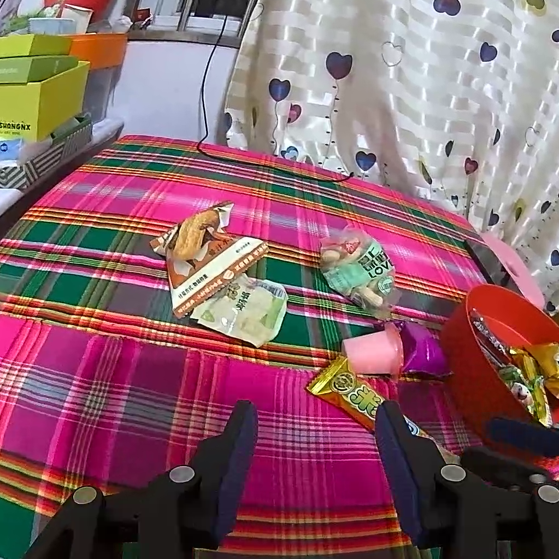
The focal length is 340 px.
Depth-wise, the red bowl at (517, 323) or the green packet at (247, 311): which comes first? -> green packet
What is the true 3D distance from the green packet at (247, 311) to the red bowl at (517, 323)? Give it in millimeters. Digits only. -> 349
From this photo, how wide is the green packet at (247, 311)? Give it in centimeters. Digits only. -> 5.7
